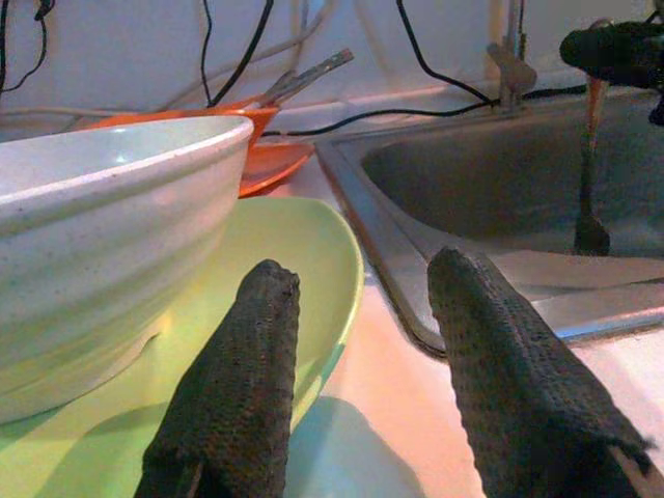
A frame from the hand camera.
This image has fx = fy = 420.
**camera to the point at <72, 288> longer than camera to the point at <580, 339>?**
nope

**As seen in the photo, which lies farther from the camera: the point at <327, 36> or the point at <109, 392>? Reply in plain English.**
Between the point at <327, 36> and the point at <109, 392>, the more distant from the lens is the point at <327, 36>.

**Depth estimate for the point at <162, 202>, please. Reply in plain English.**
The camera sees the point at <162, 202> at a depth of 89 mm.

